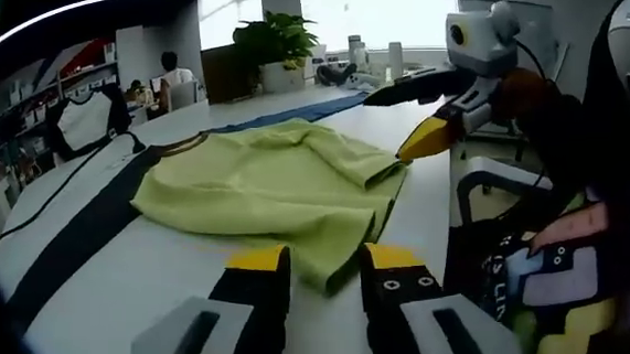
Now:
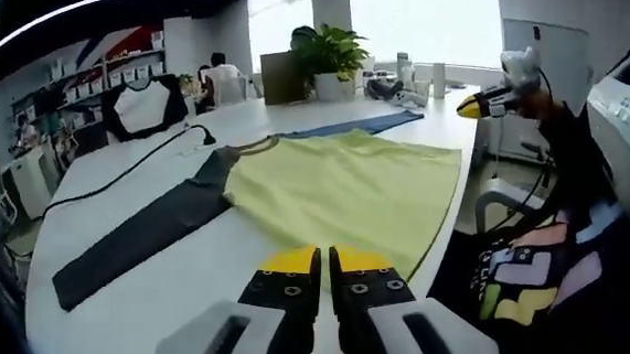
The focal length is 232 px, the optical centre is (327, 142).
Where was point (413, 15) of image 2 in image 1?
[365, 3]
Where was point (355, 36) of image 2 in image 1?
[302, 21]
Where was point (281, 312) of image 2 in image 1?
on the gripper
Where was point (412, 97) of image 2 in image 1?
[366, 79]
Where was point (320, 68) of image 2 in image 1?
[265, 59]
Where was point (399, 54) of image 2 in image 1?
[351, 37]
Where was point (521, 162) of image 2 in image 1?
[490, 140]
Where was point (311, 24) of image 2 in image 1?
[261, 22]
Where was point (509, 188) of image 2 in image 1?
[496, 166]
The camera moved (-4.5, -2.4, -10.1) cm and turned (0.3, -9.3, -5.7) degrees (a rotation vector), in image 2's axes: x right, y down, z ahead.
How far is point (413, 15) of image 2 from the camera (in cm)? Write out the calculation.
Match in image 1: (365, 3)
Lens distortion: too large to triangulate
Estimated depth ≈ 214.1 cm
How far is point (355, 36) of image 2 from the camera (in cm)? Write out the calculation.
Match in image 1: (302, 21)
Lens distortion: too large to triangulate
Estimated depth ≈ 99.5 cm
